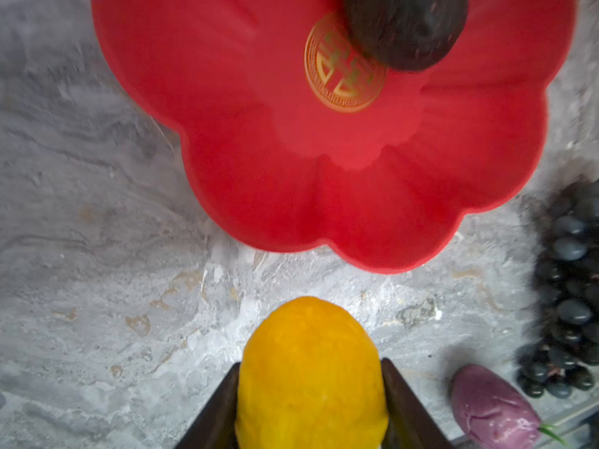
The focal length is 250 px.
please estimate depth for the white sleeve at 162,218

Can't see any white sleeve

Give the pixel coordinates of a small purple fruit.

494,408

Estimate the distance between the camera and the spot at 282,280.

18.7 cm

